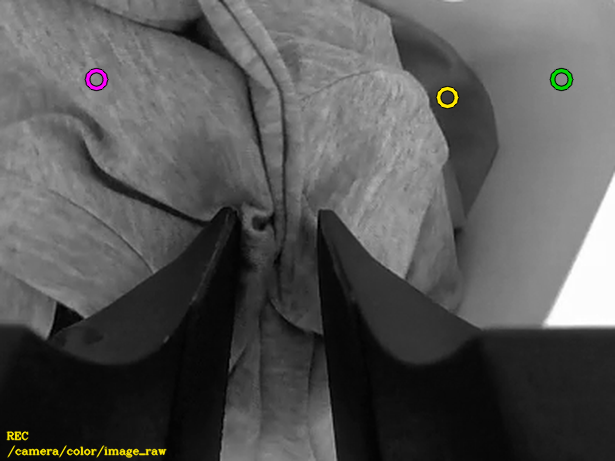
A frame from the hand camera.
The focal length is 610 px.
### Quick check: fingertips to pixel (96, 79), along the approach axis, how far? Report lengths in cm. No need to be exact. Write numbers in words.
Three centimetres

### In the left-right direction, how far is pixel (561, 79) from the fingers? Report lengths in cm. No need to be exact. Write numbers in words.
Right: ten centimetres

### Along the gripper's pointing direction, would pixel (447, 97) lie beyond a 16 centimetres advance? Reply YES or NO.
NO

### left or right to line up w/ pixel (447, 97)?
Right

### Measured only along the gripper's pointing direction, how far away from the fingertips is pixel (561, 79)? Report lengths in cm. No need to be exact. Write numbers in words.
Seven centimetres

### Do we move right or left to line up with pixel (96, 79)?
Left

